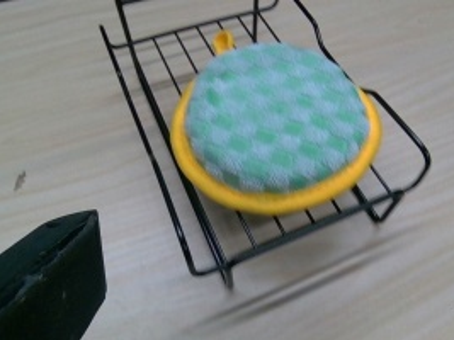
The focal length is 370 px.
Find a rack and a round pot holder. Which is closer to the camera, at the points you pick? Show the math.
Rack: at (170, 55), depth ~ 32.0 cm
Round pot holder: at (276, 131), depth ~ 19.8 cm
Depths: 19.8 < 32.0
Closer: round pot holder
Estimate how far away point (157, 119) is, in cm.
28.0
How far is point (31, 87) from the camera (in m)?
0.30
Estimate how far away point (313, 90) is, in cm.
21.2
